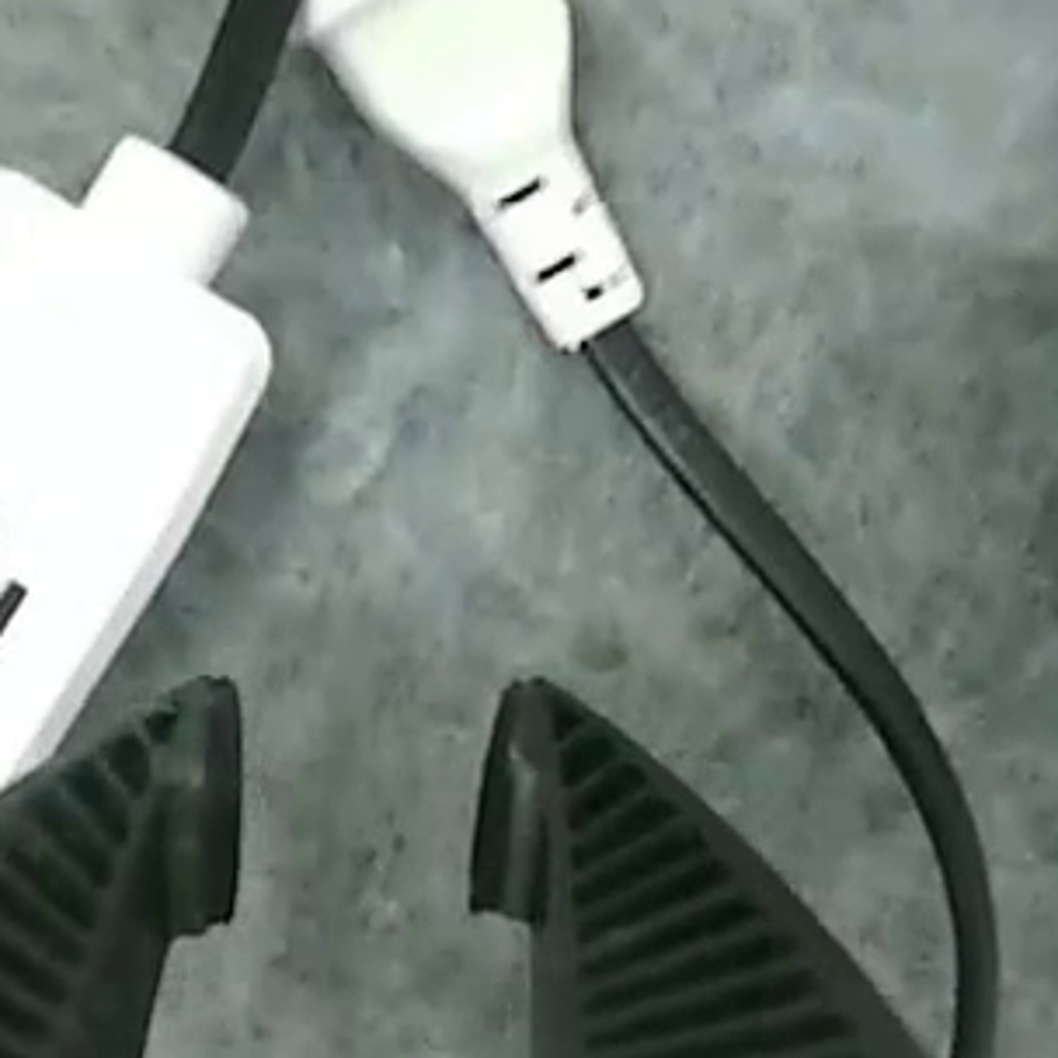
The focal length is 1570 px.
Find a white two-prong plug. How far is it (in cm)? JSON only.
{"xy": [443, 26], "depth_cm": 12.9}
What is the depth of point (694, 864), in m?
0.107
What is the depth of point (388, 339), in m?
0.142
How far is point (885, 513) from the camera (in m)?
0.149
